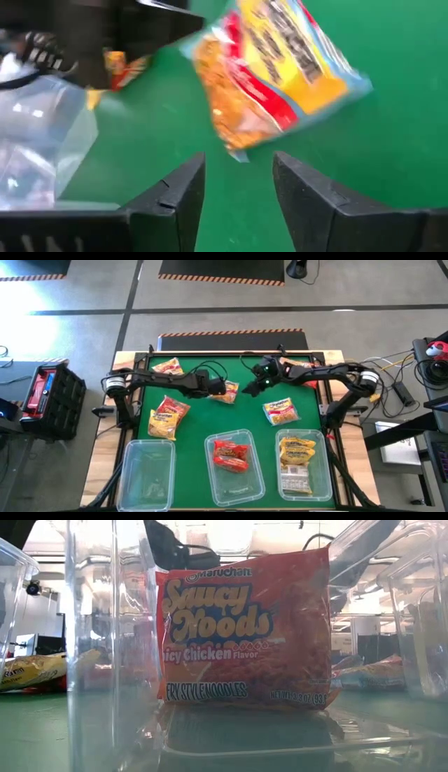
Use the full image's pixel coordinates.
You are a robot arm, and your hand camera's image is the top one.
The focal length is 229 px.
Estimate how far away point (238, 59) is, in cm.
19.5
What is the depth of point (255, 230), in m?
0.186
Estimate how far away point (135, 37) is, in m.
0.170
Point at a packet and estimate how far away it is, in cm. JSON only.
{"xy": [281, 77], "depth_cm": 16.6}
